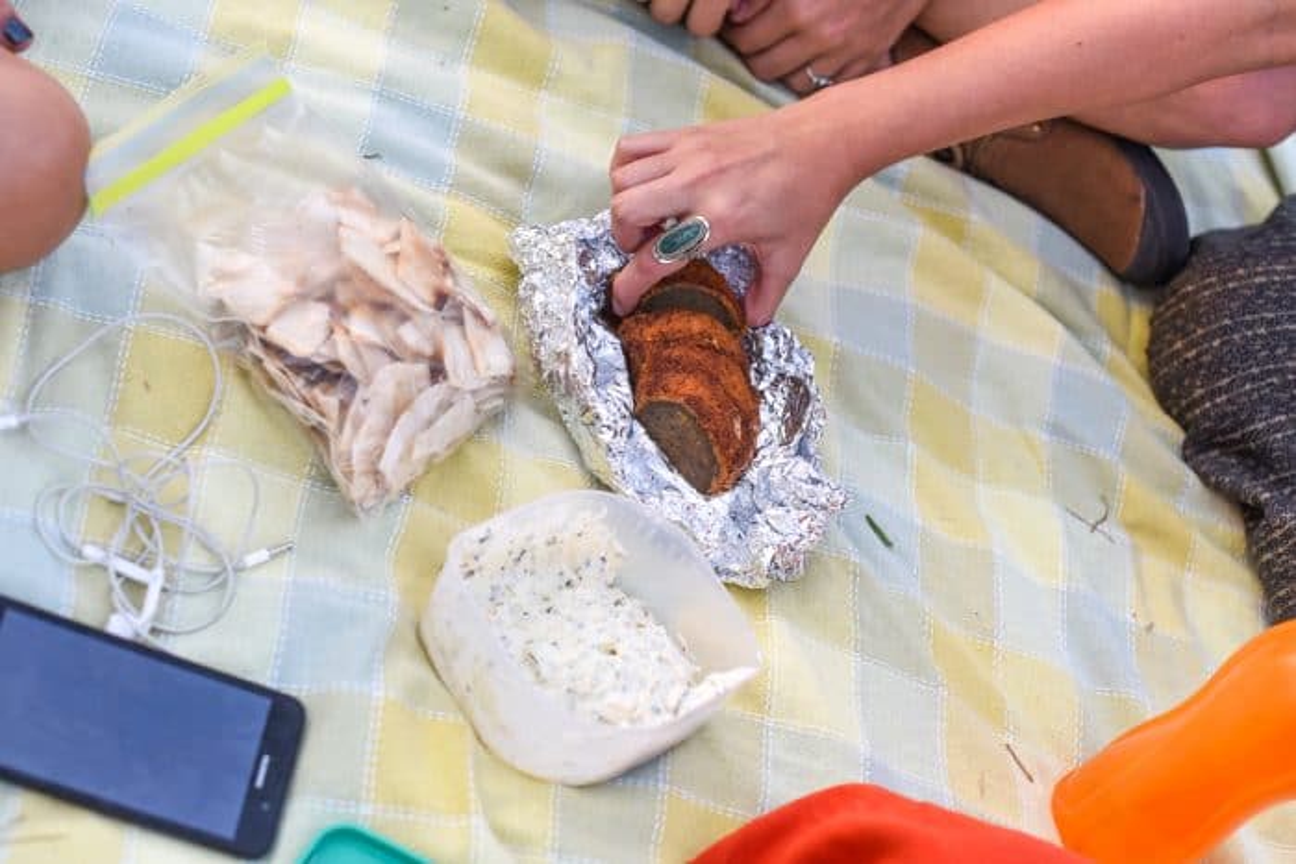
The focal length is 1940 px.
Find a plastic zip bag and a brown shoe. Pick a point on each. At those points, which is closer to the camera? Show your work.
Plastic zip bag: at (306, 274), depth ≈ 84.2 cm
Brown shoe: at (1084, 185), depth ≈ 109.5 cm
Compare the depths: 84.2 < 109.5
Closer to the camera: plastic zip bag
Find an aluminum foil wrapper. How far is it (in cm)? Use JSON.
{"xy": [623, 444], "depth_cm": 87.0}
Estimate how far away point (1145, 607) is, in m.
0.994
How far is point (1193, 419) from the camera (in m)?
1.065
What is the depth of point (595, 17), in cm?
102.4
